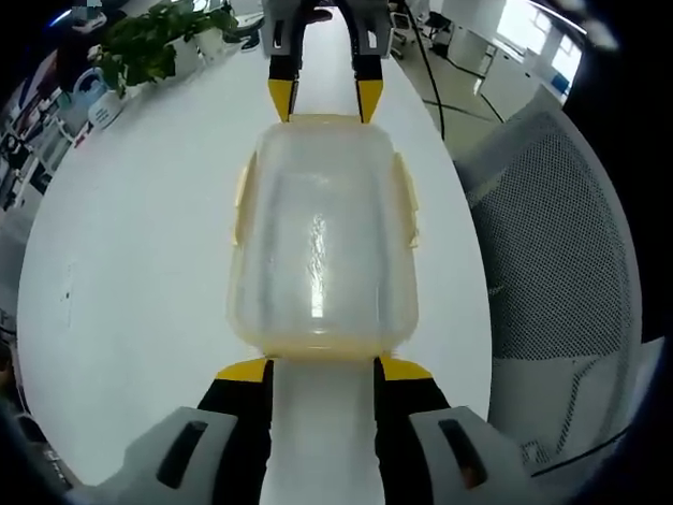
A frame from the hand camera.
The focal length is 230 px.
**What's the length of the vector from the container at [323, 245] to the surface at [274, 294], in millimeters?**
~55 mm

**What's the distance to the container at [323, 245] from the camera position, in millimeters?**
~182 mm

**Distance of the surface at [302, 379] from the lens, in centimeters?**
~16.4 cm

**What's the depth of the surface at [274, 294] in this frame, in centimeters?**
~16.6 cm

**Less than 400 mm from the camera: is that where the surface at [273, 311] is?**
yes

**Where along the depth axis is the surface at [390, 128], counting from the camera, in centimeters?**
~27.2 cm

